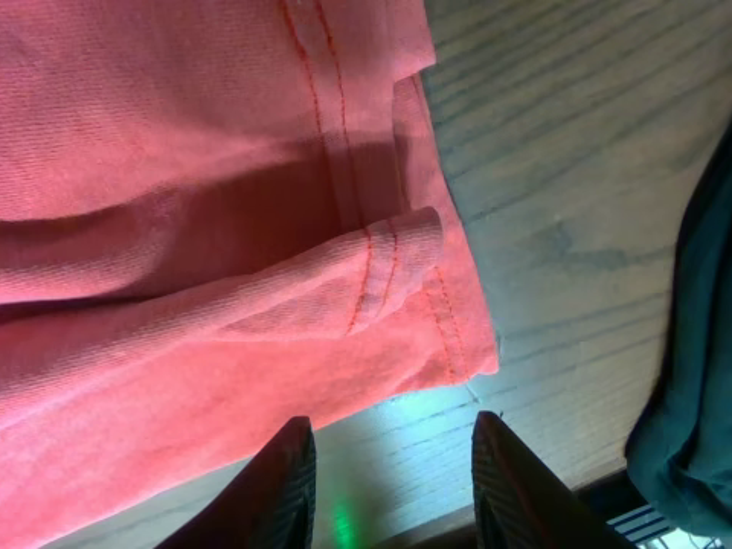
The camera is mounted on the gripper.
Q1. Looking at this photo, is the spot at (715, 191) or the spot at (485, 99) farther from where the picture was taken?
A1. the spot at (715, 191)

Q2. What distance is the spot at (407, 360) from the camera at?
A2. roughly 0.177m

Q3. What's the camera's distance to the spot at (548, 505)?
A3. roughly 0.060m

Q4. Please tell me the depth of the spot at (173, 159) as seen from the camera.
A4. roughly 0.117m

